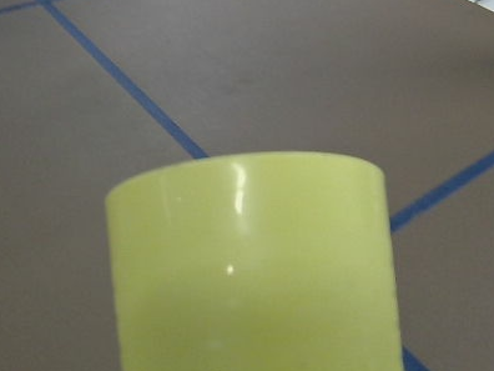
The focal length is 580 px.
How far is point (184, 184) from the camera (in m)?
0.12
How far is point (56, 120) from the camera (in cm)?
42.7
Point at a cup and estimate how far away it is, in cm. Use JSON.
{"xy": [253, 262], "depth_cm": 11.9}
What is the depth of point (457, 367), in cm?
28.5
